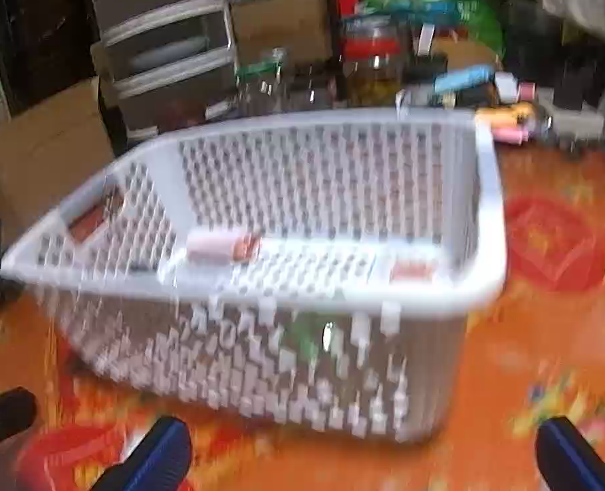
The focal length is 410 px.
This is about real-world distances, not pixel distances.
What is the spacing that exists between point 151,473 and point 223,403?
146 mm

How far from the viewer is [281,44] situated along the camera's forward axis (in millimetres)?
975

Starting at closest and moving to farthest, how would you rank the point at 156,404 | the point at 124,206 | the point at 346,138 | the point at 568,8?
1. the point at 156,404
2. the point at 346,138
3. the point at 124,206
4. the point at 568,8

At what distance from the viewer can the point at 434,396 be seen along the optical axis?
0.560 ft

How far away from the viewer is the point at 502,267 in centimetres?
12.6

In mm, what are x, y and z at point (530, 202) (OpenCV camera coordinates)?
(241, -53, 388)

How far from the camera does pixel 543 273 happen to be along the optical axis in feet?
0.964

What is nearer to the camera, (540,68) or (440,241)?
(440,241)

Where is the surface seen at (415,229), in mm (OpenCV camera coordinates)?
(92, -14, 328)

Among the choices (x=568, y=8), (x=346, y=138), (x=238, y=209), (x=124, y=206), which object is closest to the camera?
(x=346, y=138)

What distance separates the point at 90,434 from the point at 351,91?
0.571 meters

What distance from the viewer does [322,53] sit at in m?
0.992

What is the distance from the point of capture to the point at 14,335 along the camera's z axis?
14.84 inches

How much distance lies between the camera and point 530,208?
0.378 m

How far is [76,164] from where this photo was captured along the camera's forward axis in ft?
1.873

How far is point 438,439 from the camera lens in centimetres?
20.1

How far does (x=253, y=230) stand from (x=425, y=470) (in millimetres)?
267

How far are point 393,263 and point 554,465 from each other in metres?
0.248

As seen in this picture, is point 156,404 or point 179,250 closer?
point 156,404

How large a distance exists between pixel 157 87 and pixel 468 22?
2.542ft

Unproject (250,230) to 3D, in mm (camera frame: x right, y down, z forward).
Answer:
(-50, -14, 388)

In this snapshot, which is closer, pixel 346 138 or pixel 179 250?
pixel 346 138

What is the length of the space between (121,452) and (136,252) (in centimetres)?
18.1
